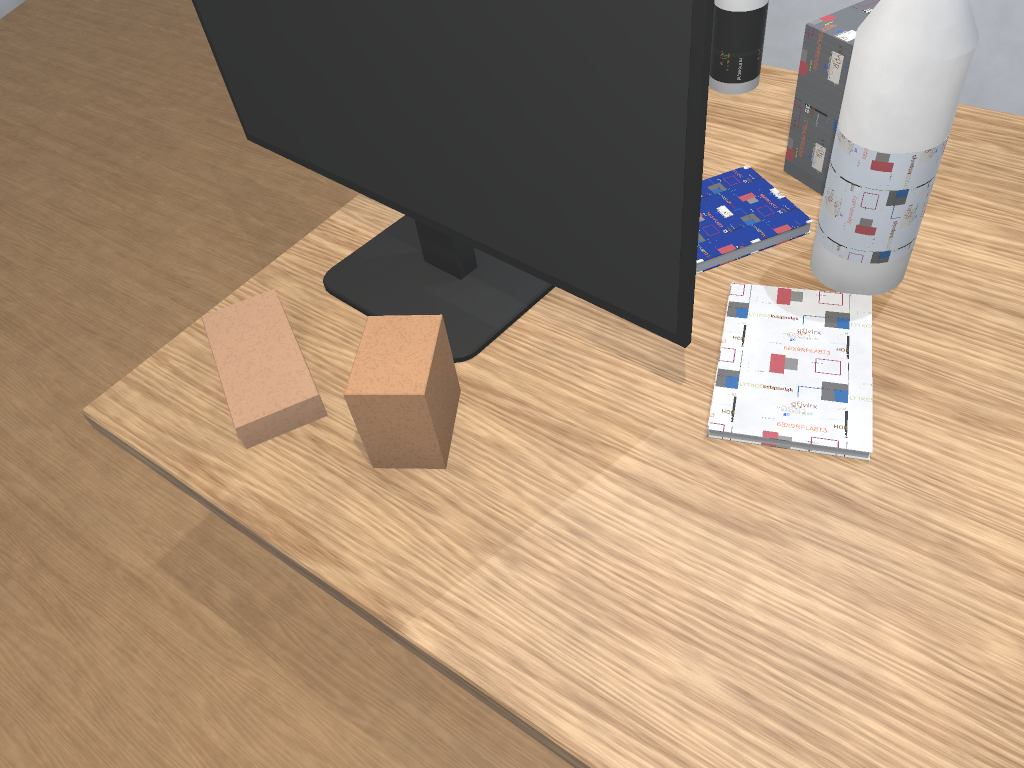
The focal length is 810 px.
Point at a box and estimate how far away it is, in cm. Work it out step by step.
Pixel: (262, 369)
Opposite edges: (221, 383), (300, 351)
Apparent span = √((300 - 221)² + (383 - 351)²) = 85 px
Physical span ≈ 7.7 cm
Depth = focal length · physical span / apparent span = 810 · 7.7 / 85 = 73.4 cm
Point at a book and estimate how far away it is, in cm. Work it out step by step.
Pixel: (795, 371)
Opposite edges: (719, 356), (871, 378)
Apparent span = √((871 - 719)² + (378 - 356)²) = 154 px
Physical span ≈ 12.7 cm
Depth = focal length · physical span / apparent span = 810 · 12.7 / 154 = 66.8 cm
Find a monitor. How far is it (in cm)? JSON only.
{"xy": [490, 146], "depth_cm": 65.2}
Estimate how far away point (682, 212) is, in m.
0.56
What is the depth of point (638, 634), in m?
0.57
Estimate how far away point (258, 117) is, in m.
0.90
